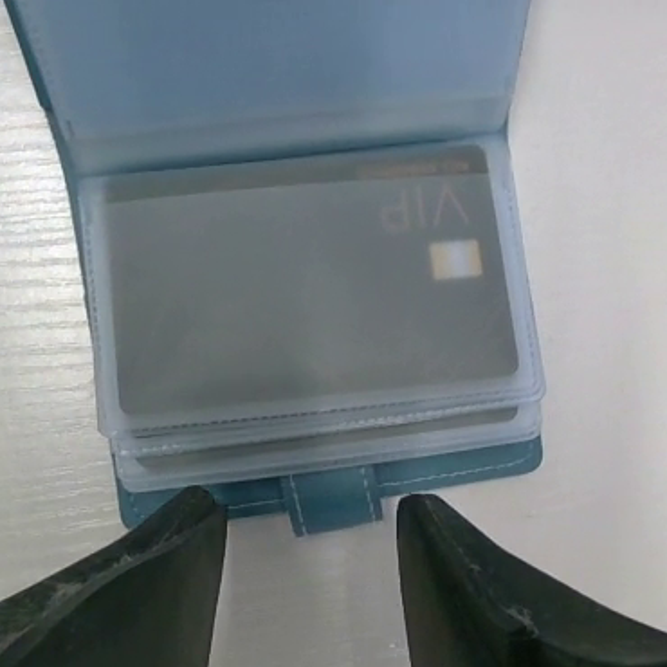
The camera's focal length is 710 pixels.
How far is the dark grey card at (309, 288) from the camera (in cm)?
15.2
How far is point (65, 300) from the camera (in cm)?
16.5
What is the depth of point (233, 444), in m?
0.153
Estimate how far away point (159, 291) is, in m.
0.149
